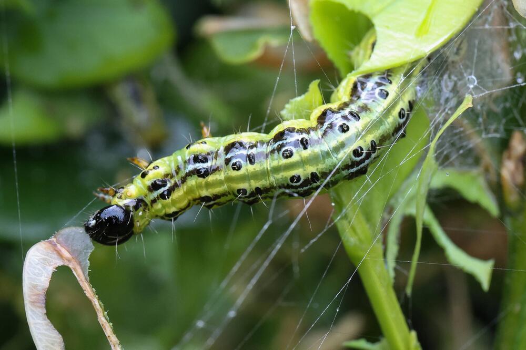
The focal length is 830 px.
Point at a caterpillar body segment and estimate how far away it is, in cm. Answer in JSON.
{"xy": [269, 157], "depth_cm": 7.0}
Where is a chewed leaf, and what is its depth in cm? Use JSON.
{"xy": [424, 186], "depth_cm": 6.7}
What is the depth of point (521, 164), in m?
0.078
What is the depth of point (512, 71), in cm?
8.1
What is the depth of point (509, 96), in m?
0.083
